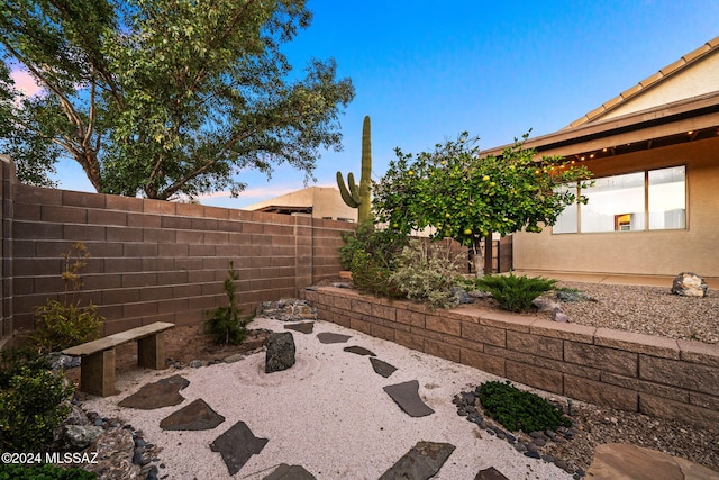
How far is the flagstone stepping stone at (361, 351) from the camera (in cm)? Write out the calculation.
Opposite edges: (344, 347), (376, 355)
True span ≈ 40.5 cm
Span in pixels = sqrt((376 - 344)^2 + (355 - 347)^2) = 33 px
Focal length ≈ 280 px
Distance from the camera = focal length * true span / span in pixels = 280 * 40.5 / 33 = 343.6 cm
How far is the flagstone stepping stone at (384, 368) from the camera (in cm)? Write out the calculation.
Opposite edges: (369, 357), (395, 371)
True span ≈ 31.3 cm
Span in pixels = sqrt((395 - 369)^2 + (371 - 357)^2) = 30 px
Distance from the camera = focal length * true span / span in pixels = 280 * 31.3 / 30 = 292.1 cm
